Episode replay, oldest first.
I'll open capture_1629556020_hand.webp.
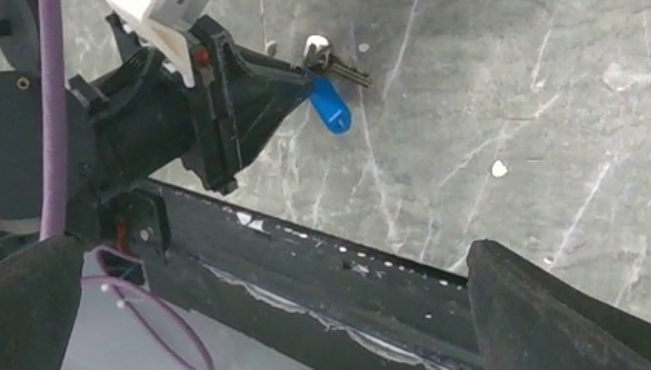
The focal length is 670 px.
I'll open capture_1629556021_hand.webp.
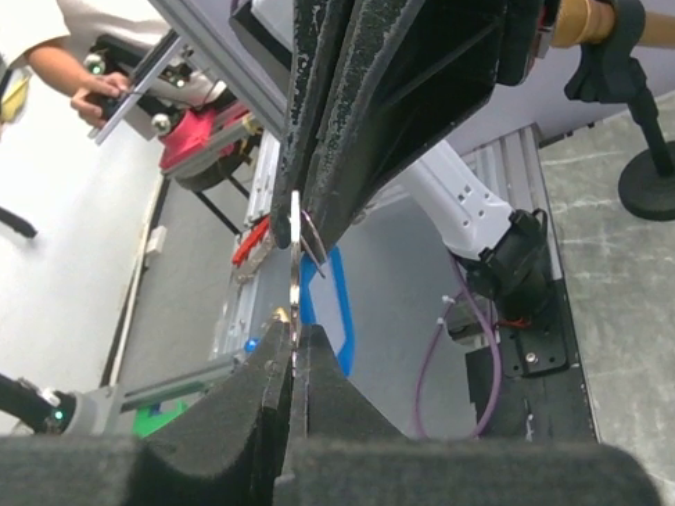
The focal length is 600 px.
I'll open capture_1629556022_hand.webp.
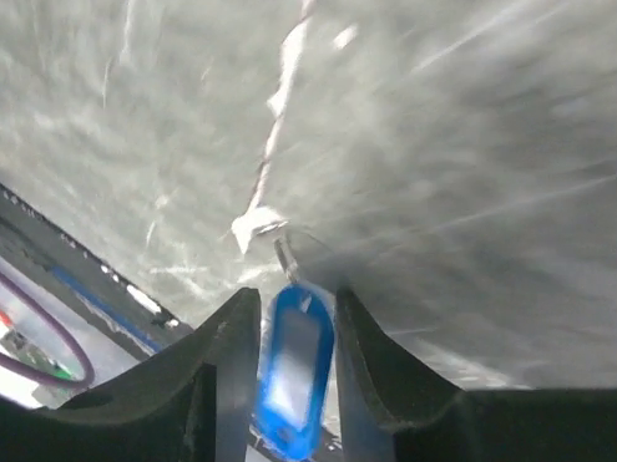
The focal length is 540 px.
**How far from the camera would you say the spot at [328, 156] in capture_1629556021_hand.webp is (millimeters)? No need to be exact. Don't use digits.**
one hundred forty millimetres

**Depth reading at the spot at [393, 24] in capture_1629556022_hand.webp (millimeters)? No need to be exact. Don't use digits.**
eighty-two millimetres

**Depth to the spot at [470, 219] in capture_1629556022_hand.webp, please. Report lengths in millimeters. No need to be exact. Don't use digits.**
one hundred two millimetres

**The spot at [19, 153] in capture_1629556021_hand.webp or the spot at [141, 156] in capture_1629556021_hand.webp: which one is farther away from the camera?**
the spot at [141, 156] in capture_1629556021_hand.webp

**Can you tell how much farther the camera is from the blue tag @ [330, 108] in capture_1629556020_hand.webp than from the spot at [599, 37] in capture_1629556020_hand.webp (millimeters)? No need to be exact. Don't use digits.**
one hundred twenty-one millimetres

